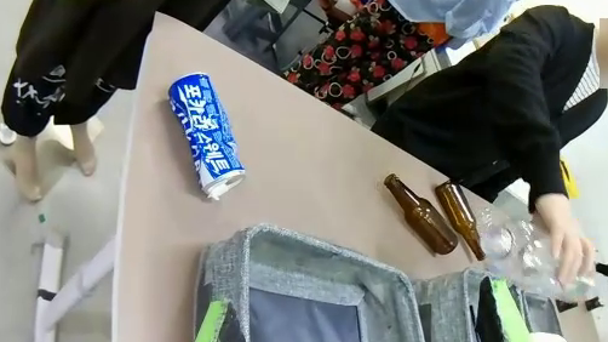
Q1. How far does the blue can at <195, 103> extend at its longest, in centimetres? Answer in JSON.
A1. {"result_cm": 13.6}

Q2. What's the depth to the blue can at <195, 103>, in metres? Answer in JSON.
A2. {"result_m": 0.456}

